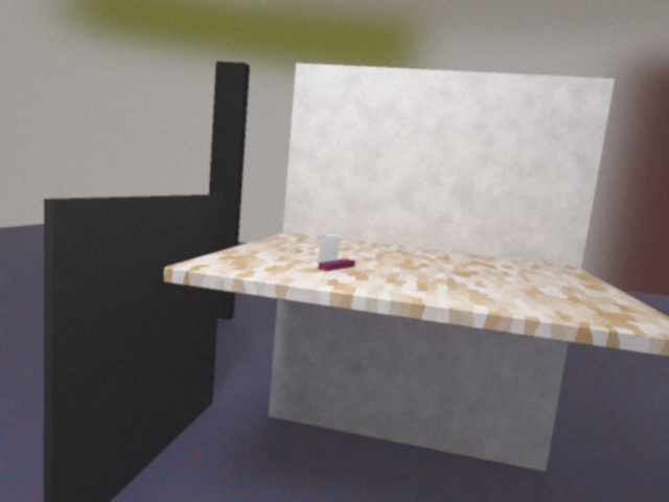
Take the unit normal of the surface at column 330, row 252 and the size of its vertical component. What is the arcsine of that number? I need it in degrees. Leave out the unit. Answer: 0
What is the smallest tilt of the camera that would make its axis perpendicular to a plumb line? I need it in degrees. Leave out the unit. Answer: 9
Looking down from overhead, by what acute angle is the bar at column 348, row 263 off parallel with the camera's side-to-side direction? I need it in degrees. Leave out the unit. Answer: 54
